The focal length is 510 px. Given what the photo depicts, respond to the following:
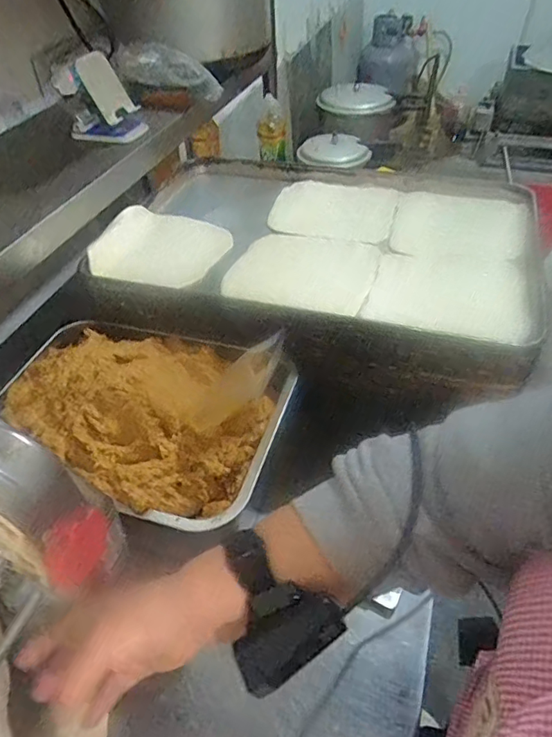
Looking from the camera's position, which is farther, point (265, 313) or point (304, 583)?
point (265, 313)

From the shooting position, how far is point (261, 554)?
1.166 feet

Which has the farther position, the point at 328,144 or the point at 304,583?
the point at 328,144

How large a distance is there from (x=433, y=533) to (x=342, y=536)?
0.059 metres

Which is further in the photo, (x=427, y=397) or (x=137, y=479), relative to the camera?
(x=427, y=397)

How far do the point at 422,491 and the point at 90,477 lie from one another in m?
0.337

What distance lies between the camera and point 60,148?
2.622 ft

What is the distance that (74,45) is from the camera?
883 millimetres

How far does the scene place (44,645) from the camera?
0.388 metres

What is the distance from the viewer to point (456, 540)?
0.328 meters

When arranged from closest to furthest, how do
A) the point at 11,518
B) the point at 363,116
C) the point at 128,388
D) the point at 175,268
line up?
the point at 11,518 < the point at 128,388 < the point at 175,268 < the point at 363,116

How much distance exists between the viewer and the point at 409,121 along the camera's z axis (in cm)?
245.8

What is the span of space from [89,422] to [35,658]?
0.758ft

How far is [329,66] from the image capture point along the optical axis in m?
2.516

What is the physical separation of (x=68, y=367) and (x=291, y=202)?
1.434 ft

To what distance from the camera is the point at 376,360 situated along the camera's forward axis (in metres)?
0.615

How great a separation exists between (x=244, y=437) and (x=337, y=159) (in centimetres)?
174.0

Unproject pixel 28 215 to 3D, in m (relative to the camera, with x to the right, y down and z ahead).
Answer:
(-0.408, -0.253, 0.839)

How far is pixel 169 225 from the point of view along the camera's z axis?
78.9cm

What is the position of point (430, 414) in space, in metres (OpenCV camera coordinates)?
(0.194, 0.058, 0.636)

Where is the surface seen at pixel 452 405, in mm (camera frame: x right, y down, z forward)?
(217, 45, 623)

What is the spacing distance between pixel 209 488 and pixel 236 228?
0.546m

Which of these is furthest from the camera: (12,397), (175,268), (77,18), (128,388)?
(77,18)
